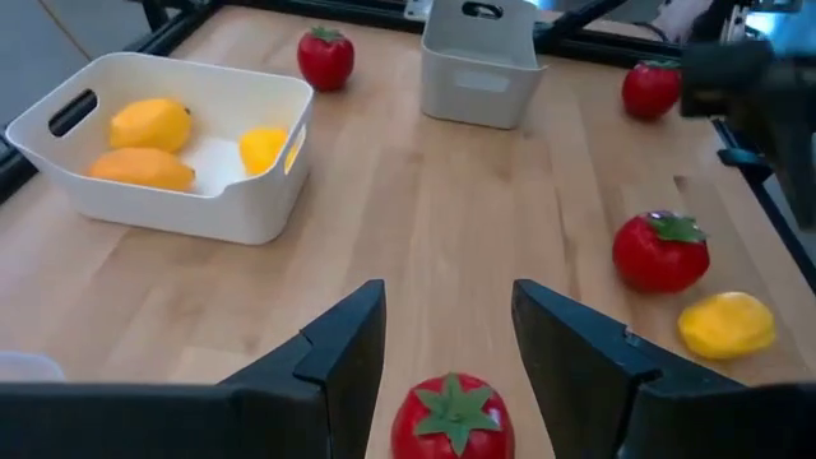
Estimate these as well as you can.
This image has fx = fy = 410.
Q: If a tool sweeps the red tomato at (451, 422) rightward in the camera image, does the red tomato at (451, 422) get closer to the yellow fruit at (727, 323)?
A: yes
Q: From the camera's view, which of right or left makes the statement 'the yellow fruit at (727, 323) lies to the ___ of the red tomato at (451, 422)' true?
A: right
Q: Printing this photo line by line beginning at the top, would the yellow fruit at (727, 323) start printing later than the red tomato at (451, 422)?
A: no
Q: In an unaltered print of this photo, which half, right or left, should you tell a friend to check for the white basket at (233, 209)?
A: left
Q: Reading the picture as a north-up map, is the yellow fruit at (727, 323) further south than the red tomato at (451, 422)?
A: no
